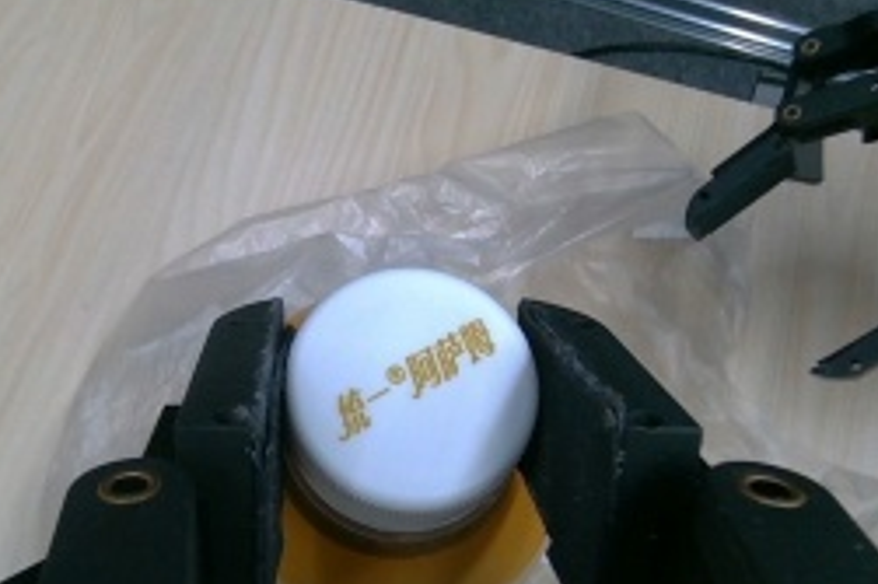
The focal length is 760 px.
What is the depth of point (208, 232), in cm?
36.3
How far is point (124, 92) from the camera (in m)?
0.392
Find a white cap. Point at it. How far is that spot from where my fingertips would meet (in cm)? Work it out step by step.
Where the fingertips would meet: pixel (400, 365), depth: about 11.4 cm
White cap: pixel (411, 372), depth: about 9.2 cm
Forward = object depth - fingertip depth = 9.2 - 11.4 = -2.2 cm
Right of the fingertips: about -0.1 cm
Down from the fingertips: about -0.1 cm
Total distance = sqrt(forward^2 + right^2 + down^2) = sqrt((-2.2)^2 + (-0.1)^2 + (-0.1)^2) = 2.2 cm
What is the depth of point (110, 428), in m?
0.259
